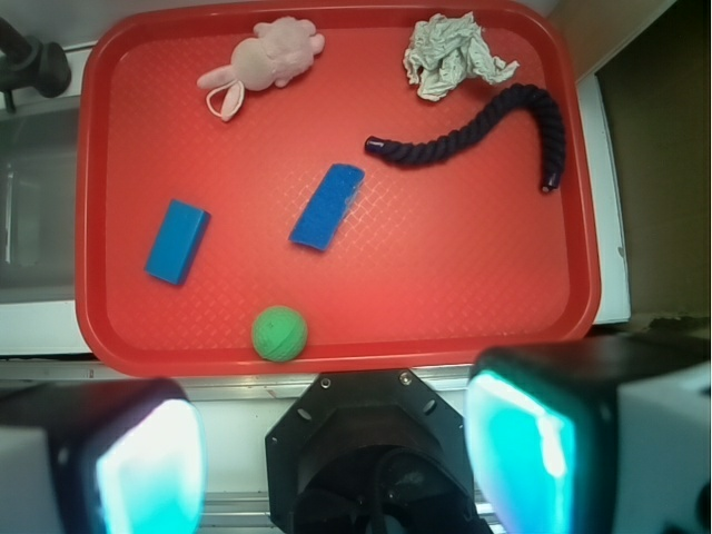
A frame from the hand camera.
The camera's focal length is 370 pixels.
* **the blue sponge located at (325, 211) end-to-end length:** 70 mm
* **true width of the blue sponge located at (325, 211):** 28 mm
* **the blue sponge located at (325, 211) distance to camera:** 282 mm
